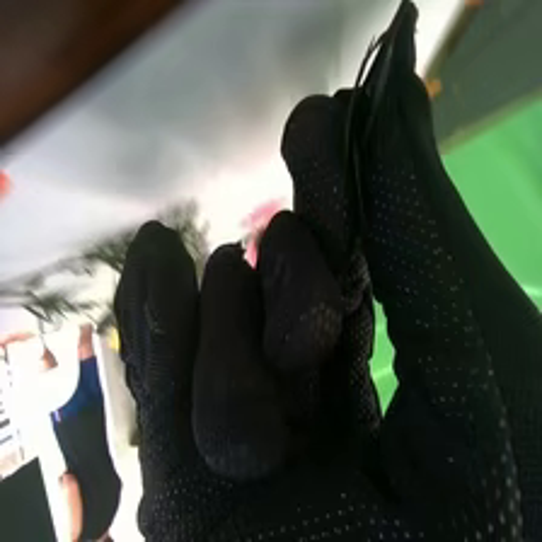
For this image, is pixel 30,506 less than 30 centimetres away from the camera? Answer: No.
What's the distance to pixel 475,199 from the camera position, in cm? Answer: 111.3 centimetres.
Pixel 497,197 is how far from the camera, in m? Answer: 1.097 metres.
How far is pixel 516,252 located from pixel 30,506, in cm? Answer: 163.5 centimetres.
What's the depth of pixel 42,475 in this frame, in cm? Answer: 65.2 centimetres.
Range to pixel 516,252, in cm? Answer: 108.5 centimetres.
